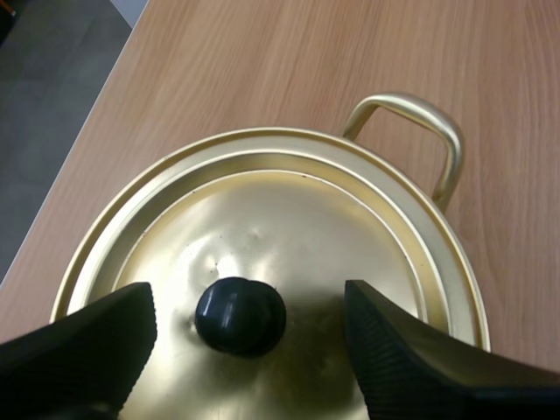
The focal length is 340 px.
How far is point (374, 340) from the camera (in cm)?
8.6
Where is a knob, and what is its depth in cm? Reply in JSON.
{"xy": [241, 315], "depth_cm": 10.6}
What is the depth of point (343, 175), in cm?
14.7
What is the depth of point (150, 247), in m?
0.153
